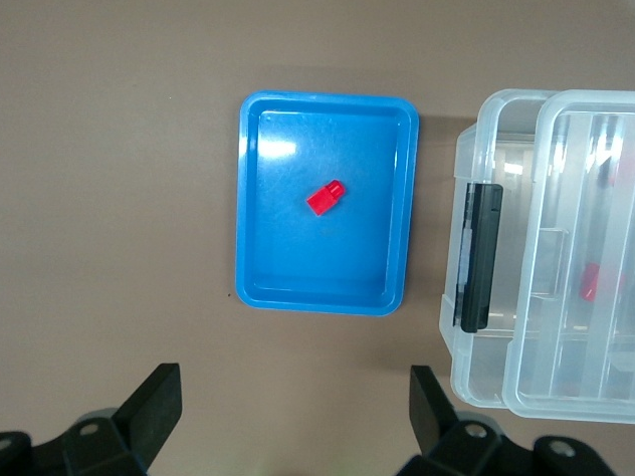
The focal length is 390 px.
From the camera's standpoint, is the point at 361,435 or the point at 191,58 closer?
the point at 191,58

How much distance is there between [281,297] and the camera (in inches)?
25.15

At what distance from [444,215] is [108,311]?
23.09 inches

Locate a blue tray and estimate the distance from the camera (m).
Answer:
(249, 198), 0.616 m

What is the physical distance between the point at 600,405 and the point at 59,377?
2.770 ft

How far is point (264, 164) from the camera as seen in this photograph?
24.27 inches

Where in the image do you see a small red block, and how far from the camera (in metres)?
(327, 198), 0.601 metres

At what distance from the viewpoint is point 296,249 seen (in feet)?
2.09

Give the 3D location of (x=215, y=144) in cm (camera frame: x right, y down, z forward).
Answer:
(-16.1, -14.8, 61.6)

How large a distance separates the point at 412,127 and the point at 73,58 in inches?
20.91

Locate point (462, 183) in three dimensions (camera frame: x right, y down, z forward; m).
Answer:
(0.217, -0.082, 0.579)

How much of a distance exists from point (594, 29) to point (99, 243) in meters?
0.84

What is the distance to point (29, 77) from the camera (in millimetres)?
609

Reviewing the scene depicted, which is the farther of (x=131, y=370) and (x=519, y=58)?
(x=131, y=370)

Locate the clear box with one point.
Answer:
(465,198)

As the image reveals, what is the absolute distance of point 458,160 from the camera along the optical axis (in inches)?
22.92

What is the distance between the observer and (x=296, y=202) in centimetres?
62.5

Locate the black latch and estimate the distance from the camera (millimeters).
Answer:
(479, 256), 452 millimeters

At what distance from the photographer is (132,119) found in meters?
0.61

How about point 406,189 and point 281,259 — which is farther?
point 281,259

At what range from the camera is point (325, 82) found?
23.47 inches
